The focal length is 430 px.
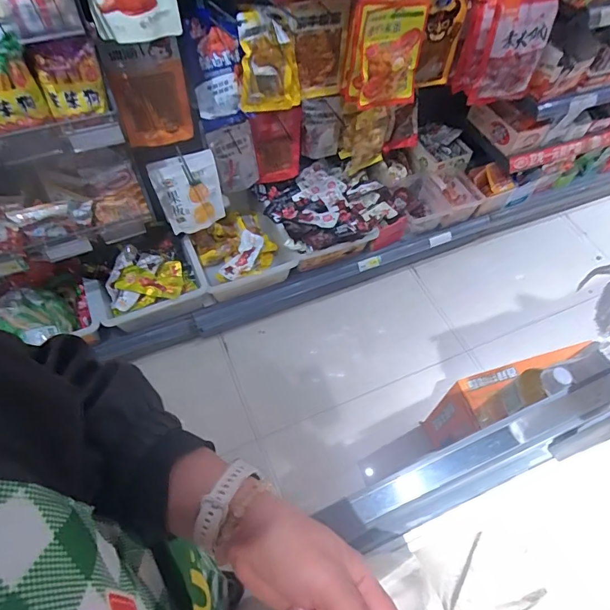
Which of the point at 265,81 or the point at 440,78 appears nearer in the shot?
the point at 265,81

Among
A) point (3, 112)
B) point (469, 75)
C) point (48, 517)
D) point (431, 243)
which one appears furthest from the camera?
point (431, 243)

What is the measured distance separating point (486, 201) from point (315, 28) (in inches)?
33.78

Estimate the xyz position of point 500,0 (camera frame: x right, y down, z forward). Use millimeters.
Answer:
(465, -723, 1040)

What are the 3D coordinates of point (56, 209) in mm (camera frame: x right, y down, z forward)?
(-578, -223, 1018)

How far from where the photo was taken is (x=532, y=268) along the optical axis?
1.842 meters

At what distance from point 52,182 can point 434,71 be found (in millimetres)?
1064

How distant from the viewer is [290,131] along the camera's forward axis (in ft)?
4.762

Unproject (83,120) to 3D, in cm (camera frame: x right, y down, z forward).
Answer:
(-42.5, -35.5, 84.3)

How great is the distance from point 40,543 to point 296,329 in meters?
1.342

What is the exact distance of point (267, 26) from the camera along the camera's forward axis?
990mm

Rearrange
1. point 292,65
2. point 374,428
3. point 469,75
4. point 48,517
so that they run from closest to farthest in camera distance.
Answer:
point 48,517, point 292,65, point 469,75, point 374,428

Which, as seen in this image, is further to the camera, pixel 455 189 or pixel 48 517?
pixel 455 189

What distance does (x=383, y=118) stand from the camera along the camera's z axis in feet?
4.463

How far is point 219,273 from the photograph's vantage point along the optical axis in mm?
1422

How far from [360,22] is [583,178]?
121.8 cm

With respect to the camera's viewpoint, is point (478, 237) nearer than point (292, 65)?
No

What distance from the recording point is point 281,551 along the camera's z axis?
28.1cm

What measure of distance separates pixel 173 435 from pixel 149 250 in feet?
3.794

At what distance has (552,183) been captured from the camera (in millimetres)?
1658

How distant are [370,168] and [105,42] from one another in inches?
35.52

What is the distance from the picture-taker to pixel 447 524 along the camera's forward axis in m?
0.761

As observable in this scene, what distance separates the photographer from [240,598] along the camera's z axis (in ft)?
3.553
